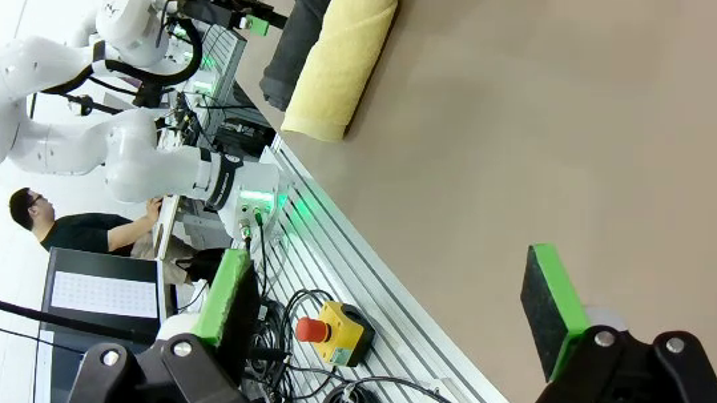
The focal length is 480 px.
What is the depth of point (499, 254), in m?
0.37
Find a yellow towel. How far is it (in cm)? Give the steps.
Pixel: (359, 16)
Endpoints: (313, 46), (370, 70)
Size in pixels = sqrt((370 - 313)^2 + (70 - 46)^2) = 62 px
Real size: about 7.5 cm
Distance = focal length * real size / size in pixels = 480 * 7.5 / 62 = 58.1 cm
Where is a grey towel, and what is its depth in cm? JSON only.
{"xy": [299, 36], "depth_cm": 68.9}
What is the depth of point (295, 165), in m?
1.04
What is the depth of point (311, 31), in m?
0.69
